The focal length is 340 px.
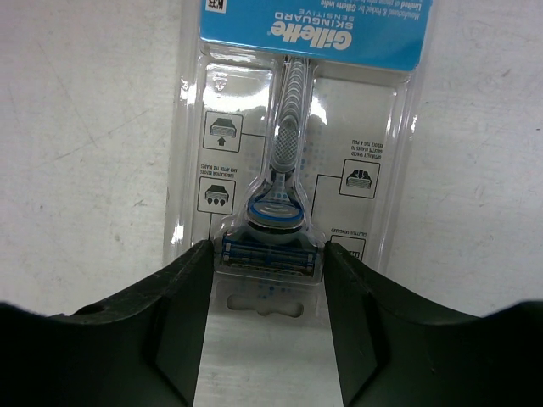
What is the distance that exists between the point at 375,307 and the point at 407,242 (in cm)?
9.0

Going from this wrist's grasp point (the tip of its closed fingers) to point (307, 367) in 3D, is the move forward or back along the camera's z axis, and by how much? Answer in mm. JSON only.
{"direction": "forward", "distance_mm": 20}

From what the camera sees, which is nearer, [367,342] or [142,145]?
[367,342]

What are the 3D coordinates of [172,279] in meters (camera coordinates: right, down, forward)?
(-0.028, 0.023, 0.097)

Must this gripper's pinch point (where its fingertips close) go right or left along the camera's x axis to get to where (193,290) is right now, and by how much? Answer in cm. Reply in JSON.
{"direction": "left", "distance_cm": 2.2}

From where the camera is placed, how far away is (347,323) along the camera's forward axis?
102 mm

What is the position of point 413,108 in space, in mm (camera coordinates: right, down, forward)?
(62, -41, 144)

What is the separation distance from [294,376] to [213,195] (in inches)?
3.99

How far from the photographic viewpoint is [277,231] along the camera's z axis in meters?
0.140

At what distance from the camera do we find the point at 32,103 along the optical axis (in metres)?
0.144

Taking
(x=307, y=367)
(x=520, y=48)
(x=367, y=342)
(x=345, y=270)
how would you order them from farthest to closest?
(x=307, y=367) → (x=520, y=48) → (x=345, y=270) → (x=367, y=342)

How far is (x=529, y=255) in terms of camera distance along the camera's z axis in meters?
0.157

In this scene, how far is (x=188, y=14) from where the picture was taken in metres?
0.137

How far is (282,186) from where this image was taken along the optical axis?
141 millimetres

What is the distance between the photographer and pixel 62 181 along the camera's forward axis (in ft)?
0.493

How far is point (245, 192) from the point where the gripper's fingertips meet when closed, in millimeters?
25

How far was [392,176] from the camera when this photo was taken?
150mm

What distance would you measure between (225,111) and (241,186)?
0.033 metres

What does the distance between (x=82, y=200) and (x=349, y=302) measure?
125mm

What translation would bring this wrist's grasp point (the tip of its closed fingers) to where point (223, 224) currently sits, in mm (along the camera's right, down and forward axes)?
(-18, -9, 4)

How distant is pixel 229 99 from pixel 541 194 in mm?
148

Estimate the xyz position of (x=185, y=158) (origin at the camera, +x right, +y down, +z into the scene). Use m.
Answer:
(-0.038, -0.019, 0.149)

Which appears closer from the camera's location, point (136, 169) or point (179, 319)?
point (179, 319)

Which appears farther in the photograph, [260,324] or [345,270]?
[260,324]

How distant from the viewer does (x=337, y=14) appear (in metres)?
0.118

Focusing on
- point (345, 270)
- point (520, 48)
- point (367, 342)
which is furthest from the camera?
point (520, 48)

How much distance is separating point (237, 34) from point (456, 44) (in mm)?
92
